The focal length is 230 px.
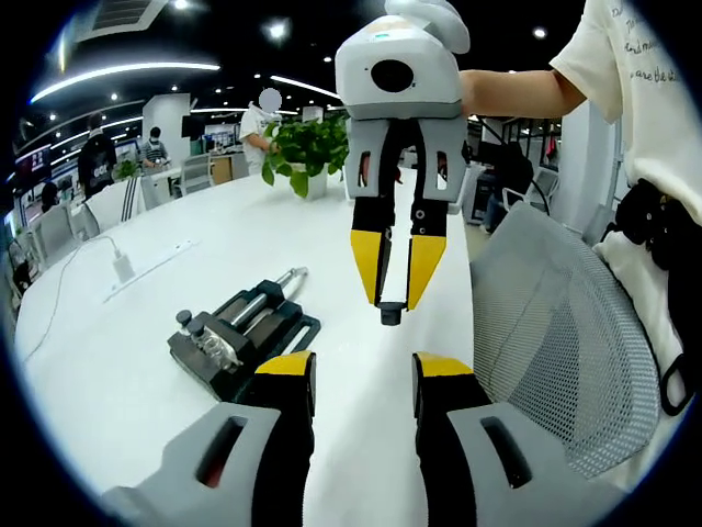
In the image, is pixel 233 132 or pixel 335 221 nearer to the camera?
pixel 335 221

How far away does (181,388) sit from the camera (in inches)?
6.22

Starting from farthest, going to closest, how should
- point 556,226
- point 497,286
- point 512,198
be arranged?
point 512,198
point 497,286
point 556,226

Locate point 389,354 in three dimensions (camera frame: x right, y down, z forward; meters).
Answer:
(0.033, 0.108, 0.238)

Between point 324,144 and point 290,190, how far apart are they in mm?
297

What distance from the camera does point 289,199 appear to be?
0.779 meters

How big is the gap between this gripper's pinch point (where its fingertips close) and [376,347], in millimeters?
139

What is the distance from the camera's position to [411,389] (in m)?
0.198

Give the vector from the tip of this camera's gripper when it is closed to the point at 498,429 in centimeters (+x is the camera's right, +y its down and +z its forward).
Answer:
(3.9, -0.6, -7.0)

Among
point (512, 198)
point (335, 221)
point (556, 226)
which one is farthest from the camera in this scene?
point (512, 198)

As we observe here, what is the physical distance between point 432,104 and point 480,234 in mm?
2802

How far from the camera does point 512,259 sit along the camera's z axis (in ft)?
1.021

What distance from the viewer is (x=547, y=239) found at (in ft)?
0.817

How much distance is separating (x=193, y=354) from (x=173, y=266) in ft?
1.004

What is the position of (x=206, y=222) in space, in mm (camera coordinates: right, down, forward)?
(-448, -98, 569)

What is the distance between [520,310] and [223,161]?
18.838 ft

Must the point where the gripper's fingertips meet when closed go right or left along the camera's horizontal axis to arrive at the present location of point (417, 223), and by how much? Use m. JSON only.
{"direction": "right", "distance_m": 0.030}

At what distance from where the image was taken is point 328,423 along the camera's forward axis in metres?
0.162

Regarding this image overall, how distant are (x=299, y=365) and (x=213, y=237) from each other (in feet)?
1.692

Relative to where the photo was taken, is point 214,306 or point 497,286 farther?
point 497,286

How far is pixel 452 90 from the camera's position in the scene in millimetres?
98

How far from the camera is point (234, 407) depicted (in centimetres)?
5.6

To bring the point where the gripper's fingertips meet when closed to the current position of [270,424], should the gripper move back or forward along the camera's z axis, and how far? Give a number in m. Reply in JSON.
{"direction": "back", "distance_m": 0.063}

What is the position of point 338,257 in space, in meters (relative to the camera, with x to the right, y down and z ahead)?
(-0.039, 0.003, 0.425)

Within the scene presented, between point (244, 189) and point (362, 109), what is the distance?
1.005m

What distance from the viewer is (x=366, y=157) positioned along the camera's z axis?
14.9cm

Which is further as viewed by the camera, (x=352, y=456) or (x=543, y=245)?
(x=543, y=245)
